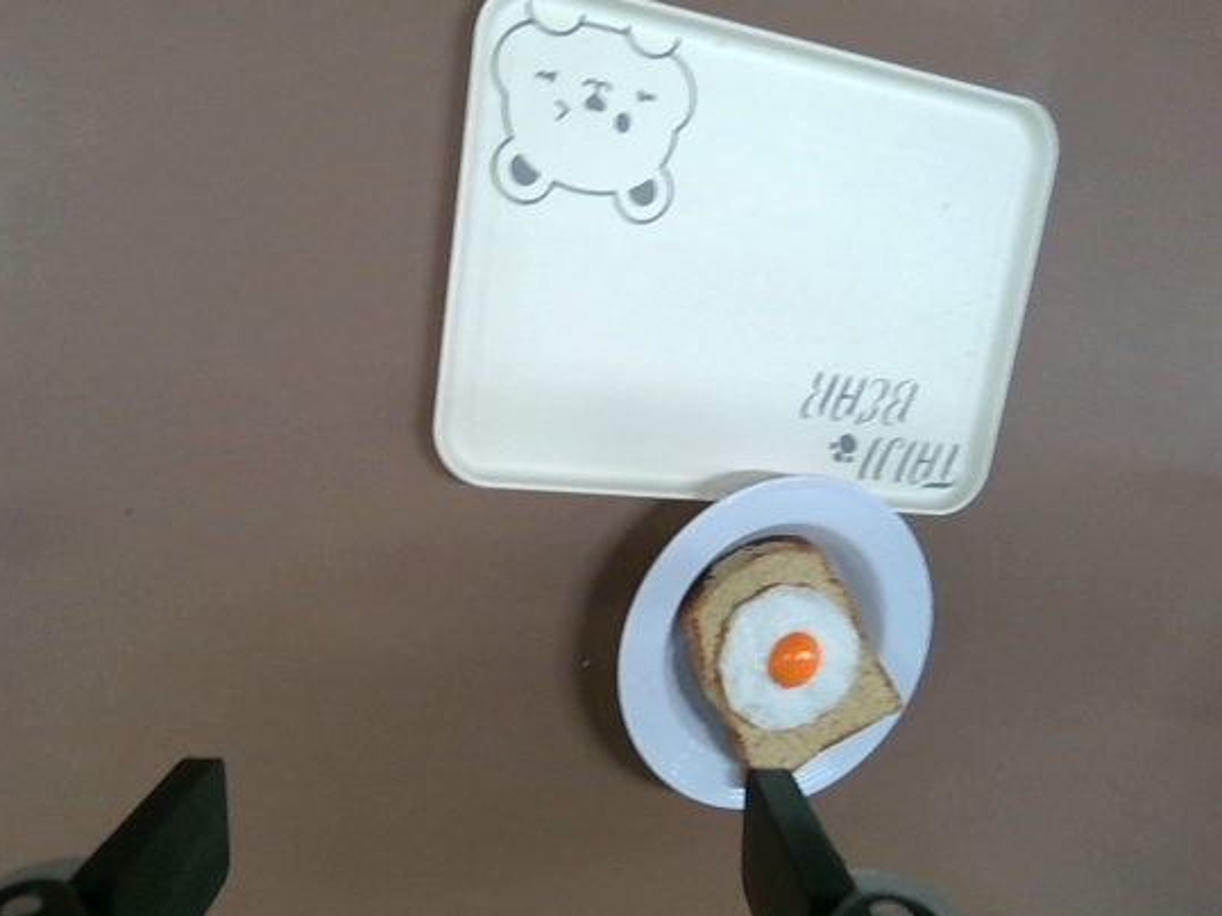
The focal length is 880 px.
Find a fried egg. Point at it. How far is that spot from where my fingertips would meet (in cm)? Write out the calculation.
Where the fingertips would meet: pixel (487, 813), depth ≈ 16.4 cm
Fried egg: pixel (790, 651), depth ≈ 53.2 cm
Ahead = object depth − fingertip depth = 53.2 − 16.4 = 36.8 cm
Right of the fingertips ≈ 16.0 cm
Down from the fingertips ≈ 4.1 cm
Total distance = √(ahead² + right² + down²) = √(36.8² + 16.0² + 4.1²) = 40.3 cm
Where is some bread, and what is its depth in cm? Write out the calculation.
Position in the image: (785, 561)
Edge pixels: (704, 691), (856, 615)
Apparent size = √((856 − 704)² + (691 − 615)²) = 170 px
Actual size ≈ 10.8 cm
Depth = focal length × actual size / apparent size = 880 × 10.8 / 170 = 55.9 cm
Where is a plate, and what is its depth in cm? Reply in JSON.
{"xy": [674, 726], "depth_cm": 54.3}
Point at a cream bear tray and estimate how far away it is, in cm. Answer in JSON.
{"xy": [744, 255], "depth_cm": 51.7}
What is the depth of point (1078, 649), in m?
0.668
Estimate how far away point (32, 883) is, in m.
0.109
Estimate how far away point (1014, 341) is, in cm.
58.2
